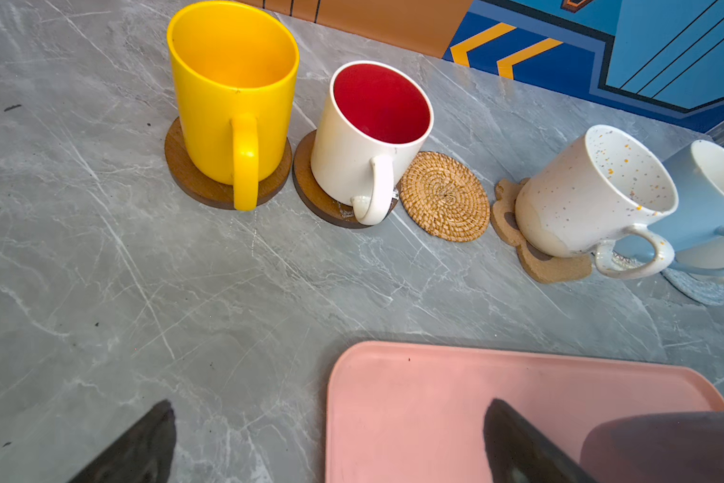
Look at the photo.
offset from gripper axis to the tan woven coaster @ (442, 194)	4.8 inches right; 1.0 inches down
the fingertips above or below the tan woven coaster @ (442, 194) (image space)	below
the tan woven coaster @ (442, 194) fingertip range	11.3 inches
